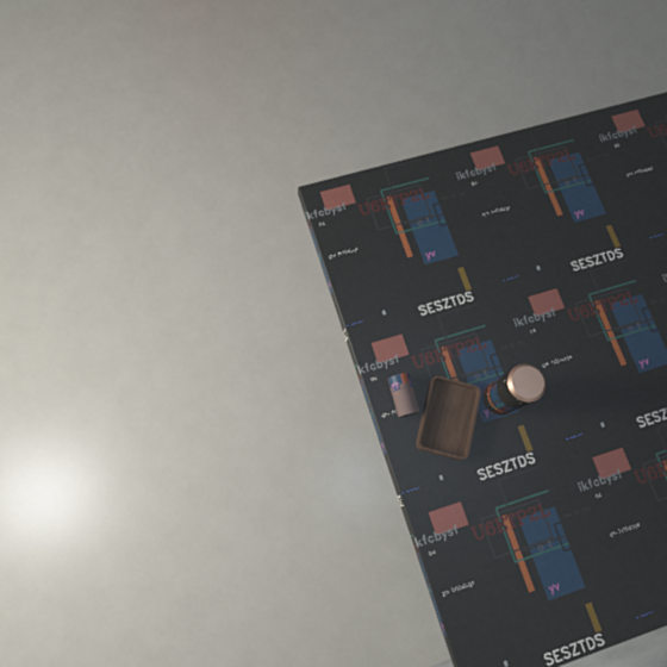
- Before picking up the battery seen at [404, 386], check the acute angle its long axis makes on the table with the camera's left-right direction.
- About 76 deg.
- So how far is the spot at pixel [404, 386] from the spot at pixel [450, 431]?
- About 10.2 cm.
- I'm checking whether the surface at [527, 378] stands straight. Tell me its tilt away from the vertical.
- About 90 deg.
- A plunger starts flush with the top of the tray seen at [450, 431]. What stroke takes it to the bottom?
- About 1.4 cm.
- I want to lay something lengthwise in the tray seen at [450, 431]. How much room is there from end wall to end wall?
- About 10.8 cm.
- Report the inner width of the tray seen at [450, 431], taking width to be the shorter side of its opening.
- About 7.1 cm.
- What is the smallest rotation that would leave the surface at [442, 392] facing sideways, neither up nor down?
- About 90 deg.
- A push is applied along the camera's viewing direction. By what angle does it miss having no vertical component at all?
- About 75 deg.
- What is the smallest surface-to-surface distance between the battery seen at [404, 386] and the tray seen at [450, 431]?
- About 0.7 cm.
